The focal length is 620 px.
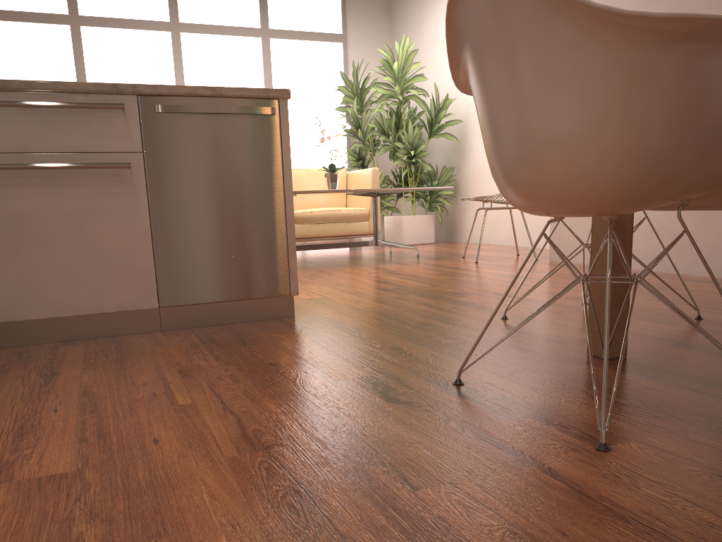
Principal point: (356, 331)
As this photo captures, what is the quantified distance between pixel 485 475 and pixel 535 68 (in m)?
0.73

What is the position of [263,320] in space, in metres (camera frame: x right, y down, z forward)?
(-0.38, -0.04, 2.54)

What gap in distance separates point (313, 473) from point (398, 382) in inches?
22.3

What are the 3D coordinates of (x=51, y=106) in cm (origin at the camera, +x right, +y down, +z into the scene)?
(-102, -75, 208)

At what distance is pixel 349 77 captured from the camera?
25.4 ft

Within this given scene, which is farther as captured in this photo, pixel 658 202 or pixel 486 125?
pixel 486 125

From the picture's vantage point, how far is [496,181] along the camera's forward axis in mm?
1376

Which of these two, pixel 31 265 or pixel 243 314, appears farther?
pixel 243 314

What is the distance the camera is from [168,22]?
6.83m

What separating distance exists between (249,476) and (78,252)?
59.6 inches

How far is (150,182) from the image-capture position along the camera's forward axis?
228cm

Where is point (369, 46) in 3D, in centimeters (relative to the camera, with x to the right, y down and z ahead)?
(17, -355, 777)

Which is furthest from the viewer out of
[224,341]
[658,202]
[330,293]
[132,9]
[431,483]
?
[132,9]

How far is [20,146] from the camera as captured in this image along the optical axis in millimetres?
2108

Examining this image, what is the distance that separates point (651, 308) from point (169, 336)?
1.89 meters

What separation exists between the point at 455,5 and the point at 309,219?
4744 millimetres

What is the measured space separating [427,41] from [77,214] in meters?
5.90

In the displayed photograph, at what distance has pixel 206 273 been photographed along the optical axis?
7.91 feet

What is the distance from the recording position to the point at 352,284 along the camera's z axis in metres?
3.57

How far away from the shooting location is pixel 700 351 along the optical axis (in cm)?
178

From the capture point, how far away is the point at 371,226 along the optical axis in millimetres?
6174

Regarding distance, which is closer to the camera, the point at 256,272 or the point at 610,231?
the point at 610,231

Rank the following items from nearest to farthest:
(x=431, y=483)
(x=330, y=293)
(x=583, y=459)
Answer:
(x=431, y=483) → (x=583, y=459) → (x=330, y=293)
